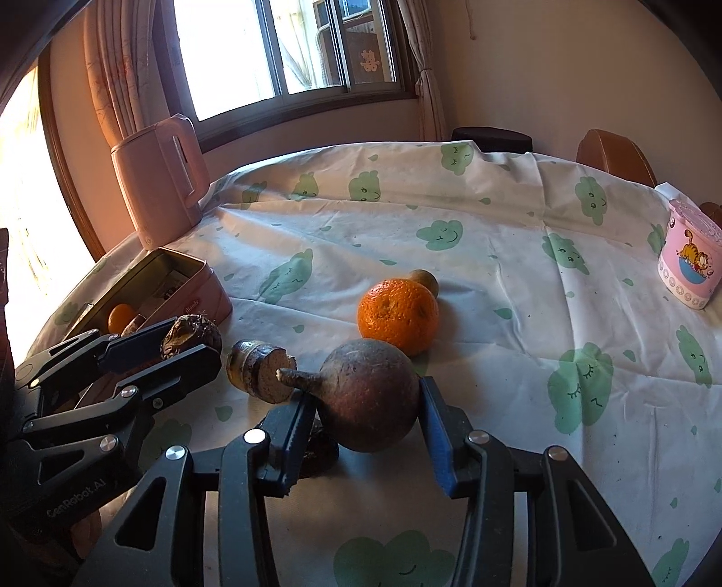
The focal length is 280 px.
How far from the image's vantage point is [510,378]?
0.136 metres

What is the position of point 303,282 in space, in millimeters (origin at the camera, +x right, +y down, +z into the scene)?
(-51, -24, 229)

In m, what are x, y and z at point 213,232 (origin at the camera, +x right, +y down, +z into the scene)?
(-0.223, -0.116, 0.356)

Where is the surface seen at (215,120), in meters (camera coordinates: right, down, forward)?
(-0.677, -0.871, 0.906)

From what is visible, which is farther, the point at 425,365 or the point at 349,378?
the point at 425,365

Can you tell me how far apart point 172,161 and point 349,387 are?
48.0 centimetres

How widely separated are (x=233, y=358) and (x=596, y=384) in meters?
0.212

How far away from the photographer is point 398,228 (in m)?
0.274

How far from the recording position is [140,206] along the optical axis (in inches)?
13.10

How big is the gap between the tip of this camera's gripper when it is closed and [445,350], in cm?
5.8

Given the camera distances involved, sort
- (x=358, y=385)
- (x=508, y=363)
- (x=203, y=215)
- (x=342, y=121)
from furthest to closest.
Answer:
(x=342, y=121)
(x=203, y=215)
(x=508, y=363)
(x=358, y=385)

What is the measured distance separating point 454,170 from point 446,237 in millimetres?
109

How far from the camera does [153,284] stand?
265 mm

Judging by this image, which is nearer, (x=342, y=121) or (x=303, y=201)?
(x=303, y=201)

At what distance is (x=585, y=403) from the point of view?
0.111m

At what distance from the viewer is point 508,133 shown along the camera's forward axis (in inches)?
59.50

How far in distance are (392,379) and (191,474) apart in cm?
7.6

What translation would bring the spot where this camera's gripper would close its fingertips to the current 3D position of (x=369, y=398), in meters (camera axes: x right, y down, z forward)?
(0.001, -0.006, -0.034)

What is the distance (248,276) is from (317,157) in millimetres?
224

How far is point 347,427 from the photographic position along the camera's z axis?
9.6 centimetres

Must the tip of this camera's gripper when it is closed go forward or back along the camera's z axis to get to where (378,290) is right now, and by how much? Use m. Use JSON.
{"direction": "forward", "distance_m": 0.028}

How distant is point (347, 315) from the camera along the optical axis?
0.195 meters

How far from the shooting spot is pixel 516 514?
8.6 cm

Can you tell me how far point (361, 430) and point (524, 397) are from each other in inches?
3.62

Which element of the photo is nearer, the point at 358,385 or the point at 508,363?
the point at 358,385

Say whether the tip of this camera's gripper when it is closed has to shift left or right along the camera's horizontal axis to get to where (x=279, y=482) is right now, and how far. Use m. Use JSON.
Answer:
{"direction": "left", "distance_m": 0.024}

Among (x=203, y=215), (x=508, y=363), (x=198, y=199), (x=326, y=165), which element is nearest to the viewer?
(x=508, y=363)
